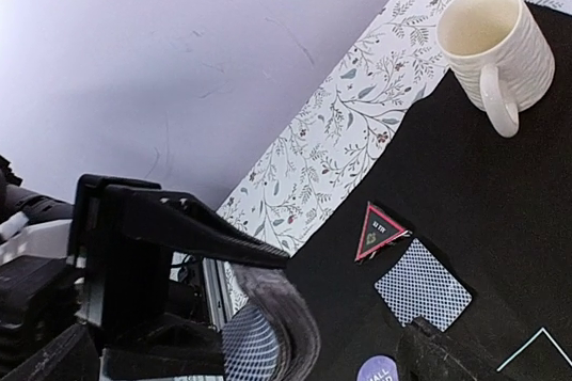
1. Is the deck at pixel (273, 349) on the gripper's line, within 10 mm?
No.
